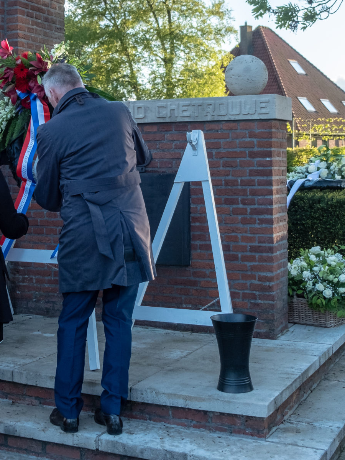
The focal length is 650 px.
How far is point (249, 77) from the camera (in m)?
4.695
